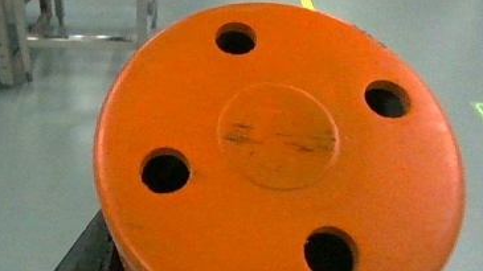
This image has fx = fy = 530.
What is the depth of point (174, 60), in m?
0.068
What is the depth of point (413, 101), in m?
0.067
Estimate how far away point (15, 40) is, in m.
2.267
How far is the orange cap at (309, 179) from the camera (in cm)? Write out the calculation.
Physical size ≈ 4.6 cm
Opposite edges: (97, 131), (462, 214)
Apparent size = √((462 − 97)² + (214 − 131)²) = 374 px
Distance from the camera = focal length × physical size / apparent size = 530 × 4.6 / 374 = 6.5 cm
